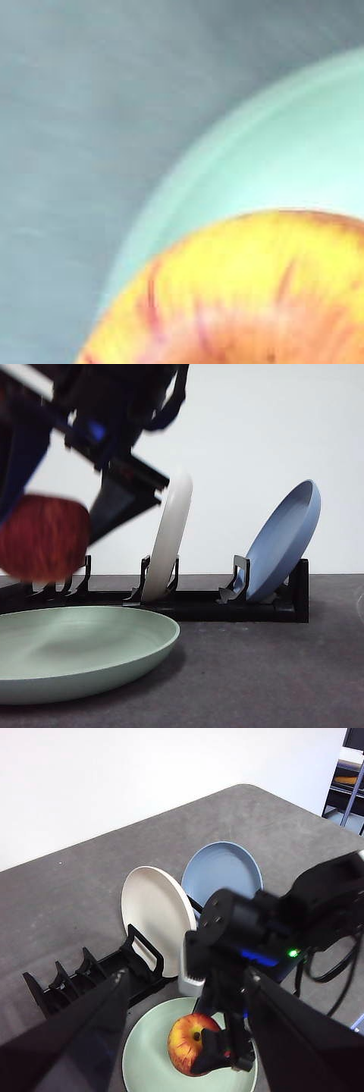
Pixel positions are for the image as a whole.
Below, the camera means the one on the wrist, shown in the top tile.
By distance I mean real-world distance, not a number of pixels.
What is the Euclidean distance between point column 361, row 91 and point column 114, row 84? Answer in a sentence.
Point column 114, row 84 lies at a distance from point column 361, row 91 of about 9.4 cm.
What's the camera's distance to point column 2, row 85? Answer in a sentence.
From the viewpoint of this photo, point column 2, row 85 is 29.8 cm away.
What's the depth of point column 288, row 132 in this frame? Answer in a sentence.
From where the picture was taken, point column 288, row 132 is about 23.5 cm away.
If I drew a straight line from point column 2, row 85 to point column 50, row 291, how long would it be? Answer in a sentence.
The real-world distance between point column 2, row 85 and point column 50, row 291 is approximately 8.2 cm.
